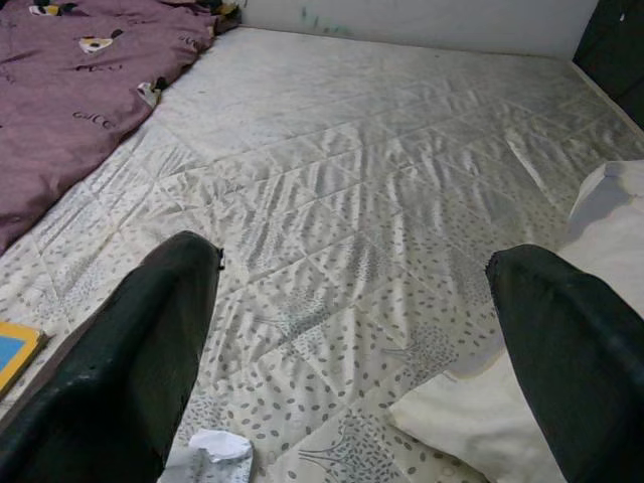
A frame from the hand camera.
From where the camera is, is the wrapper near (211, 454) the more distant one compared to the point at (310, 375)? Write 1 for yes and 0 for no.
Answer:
0
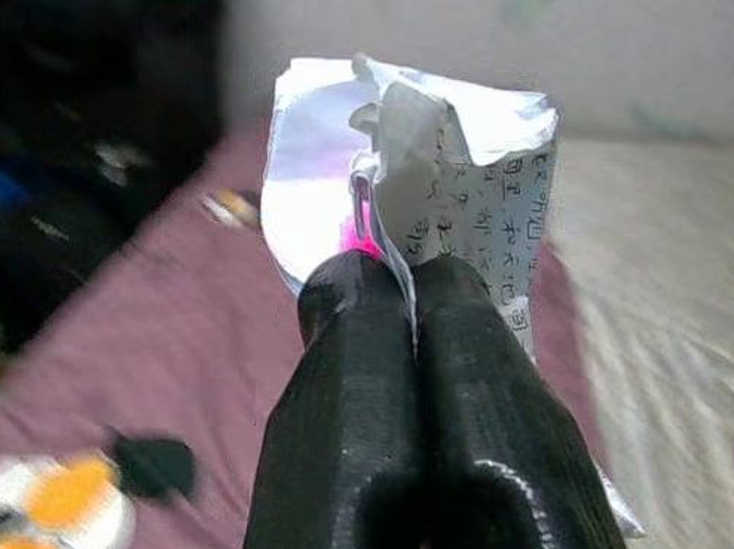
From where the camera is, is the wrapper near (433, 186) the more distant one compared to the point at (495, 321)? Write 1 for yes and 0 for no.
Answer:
1
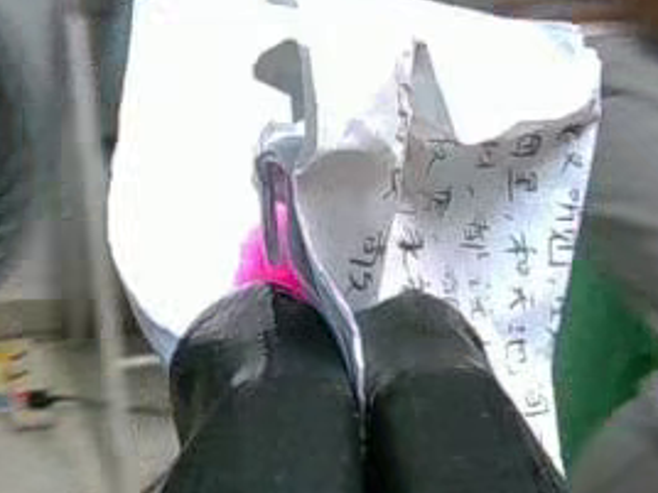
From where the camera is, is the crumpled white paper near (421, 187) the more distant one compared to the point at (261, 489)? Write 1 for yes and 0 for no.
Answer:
1
